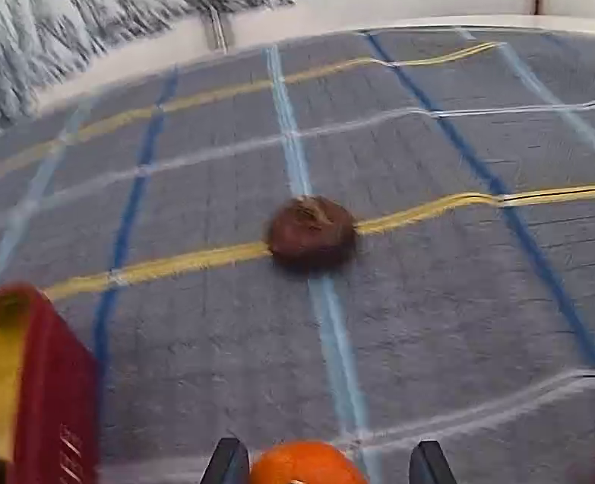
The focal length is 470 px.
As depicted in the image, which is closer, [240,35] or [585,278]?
[585,278]

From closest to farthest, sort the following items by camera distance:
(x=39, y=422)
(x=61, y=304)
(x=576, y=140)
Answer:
(x=39, y=422) < (x=61, y=304) < (x=576, y=140)

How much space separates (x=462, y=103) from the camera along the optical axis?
1.047ft

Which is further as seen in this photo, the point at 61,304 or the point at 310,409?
the point at 61,304

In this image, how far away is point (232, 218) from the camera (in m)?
0.249

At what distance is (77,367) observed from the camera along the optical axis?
0.172m

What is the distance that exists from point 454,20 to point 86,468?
574 millimetres

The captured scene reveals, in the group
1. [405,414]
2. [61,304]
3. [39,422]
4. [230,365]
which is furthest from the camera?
[61,304]

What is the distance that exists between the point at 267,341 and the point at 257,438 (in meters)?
0.043

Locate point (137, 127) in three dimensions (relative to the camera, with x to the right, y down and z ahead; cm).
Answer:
(-13.4, -10.1, 37.6)

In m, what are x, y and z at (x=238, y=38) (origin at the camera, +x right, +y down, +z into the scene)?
(-0.086, -0.292, 0.622)

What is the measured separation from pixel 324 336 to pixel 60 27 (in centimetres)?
59.2

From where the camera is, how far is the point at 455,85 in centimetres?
34.5

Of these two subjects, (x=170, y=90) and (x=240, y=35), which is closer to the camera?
(x=170, y=90)

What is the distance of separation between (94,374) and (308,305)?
0.098 meters

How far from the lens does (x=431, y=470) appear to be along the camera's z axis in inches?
3.47

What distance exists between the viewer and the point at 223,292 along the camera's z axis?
8.21 inches

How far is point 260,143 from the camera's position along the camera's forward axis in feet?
1.012

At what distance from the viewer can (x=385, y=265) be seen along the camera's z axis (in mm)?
204

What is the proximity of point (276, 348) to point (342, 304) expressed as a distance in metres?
0.034

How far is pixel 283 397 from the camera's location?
6.39 inches

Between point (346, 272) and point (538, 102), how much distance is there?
0.760 ft

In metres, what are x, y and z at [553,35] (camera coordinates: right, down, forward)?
(0.289, -0.259, 0.457)
